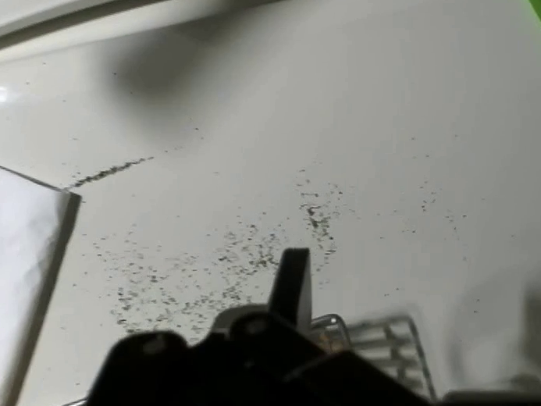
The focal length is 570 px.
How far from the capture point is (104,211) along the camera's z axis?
0.413m

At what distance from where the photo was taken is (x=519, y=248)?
17.17 inches

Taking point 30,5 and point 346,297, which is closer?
point 30,5

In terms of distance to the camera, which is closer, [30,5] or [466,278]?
[30,5]

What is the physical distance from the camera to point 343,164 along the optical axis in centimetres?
41.7

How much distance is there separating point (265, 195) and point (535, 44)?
234 mm

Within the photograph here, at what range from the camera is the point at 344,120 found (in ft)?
1.353

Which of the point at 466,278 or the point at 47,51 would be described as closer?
the point at 47,51

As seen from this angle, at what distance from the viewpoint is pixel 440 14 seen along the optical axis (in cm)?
40.6

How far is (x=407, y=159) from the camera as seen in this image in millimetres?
419

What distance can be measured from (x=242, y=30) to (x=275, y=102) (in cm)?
5.3

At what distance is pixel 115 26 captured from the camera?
1.306 feet

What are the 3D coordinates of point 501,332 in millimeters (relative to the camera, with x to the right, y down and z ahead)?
(189, 107, 447)

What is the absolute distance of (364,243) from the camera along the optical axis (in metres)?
0.428

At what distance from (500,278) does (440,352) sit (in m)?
0.077

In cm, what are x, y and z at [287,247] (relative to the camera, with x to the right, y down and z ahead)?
(1.3, 3.3, 42.5)

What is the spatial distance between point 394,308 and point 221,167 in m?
0.171

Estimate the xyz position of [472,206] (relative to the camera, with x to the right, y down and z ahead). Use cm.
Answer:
(15.7, 0.3, 42.8)

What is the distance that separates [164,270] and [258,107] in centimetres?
13.3

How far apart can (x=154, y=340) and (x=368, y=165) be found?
0.325 metres

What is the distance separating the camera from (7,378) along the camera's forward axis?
41.5cm
